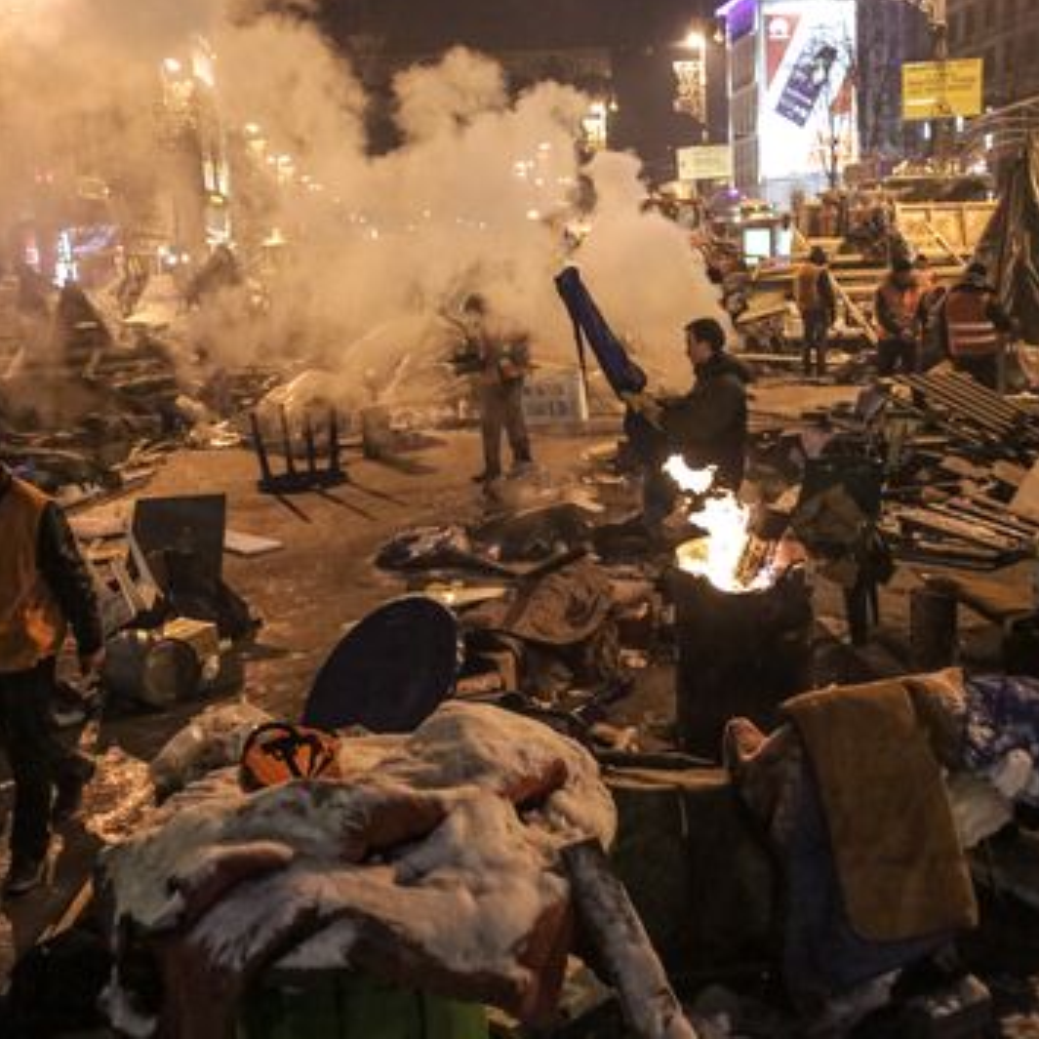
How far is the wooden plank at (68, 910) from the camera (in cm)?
415.6
